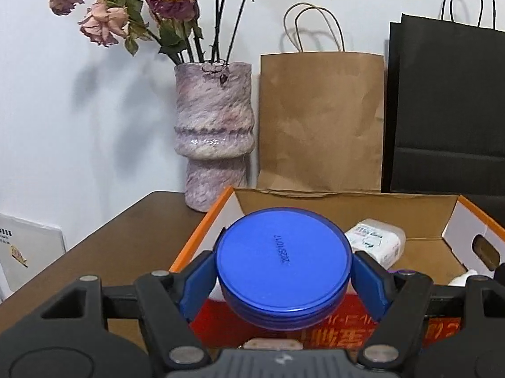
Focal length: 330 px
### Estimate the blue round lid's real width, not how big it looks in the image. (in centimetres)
6 cm.

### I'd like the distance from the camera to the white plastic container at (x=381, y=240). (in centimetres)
36 cm.

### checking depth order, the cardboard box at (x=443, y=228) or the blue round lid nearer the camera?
The blue round lid.

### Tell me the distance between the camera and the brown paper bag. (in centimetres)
51 cm.

